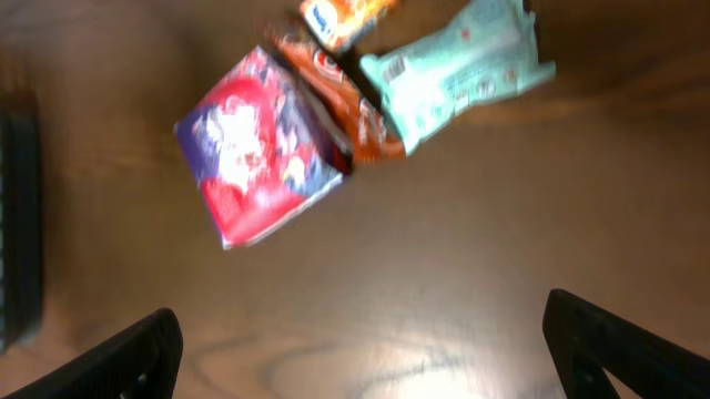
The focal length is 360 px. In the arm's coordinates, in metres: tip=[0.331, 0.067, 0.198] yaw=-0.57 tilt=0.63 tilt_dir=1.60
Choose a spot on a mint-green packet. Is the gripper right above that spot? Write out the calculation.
Mint-green packet: at (469, 67)
Where the gripper would land: (451, 261)
Offset right in the image ≈ 0.020 m
Offset up in the image ≈ 0.138 m
Image right, in the arm's axes = (cos(yaw), sin(yaw)) = (cos(-0.57), sin(-0.57)) = (0.842, -0.540)
Image up, in the arm's axes = (-sin(yaw), cos(yaw)) = (0.540, 0.842)
Move = offset right × image right + offset up × image up = 0.020 × (0.842, -0.540) + 0.138 × (0.540, 0.842) = (0.091, 0.105) m
New position = tip + move = (0.331, 0.067) + (0.091, 0.105) = (0.422, 0.172) m
Length of the move = √(0.091² + 0.105²) = 0.139 m
Lined up (within 0.02 m)? 0.139 ≥ 0.02, so no
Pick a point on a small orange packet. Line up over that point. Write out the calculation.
Small orange packet: at (341, 20)
Where the gripper would land: (451, 261)
Offset right in the image ≈ -0.081 m
Offset up in the image ≈ 0.197 m
Image right, in the arm's axes = (cos(yaw), sin(yaw)) = (cos(-0.57), sin(-0.57)) = (0.842, -0.540)
Image up, in the arm's axes = (-sin(yaw), cos(yaw)) = (0.540, 0.842)
Move = offset right × image right + offset up × image up = -0.081 × (0.842, -0.540) + 0.197 × (0.540, 0.842) = (0.038, 0.210) m
New position = tip + move = (0.331, 0.067) + (0.038, 0.210) = (0.369, 0.277) m
Length of the move = √(0.038² + 0.210²) = 0.213 m
Lined up before moving (within 0.02 m)? 0.213 ≥ 0.02, so no
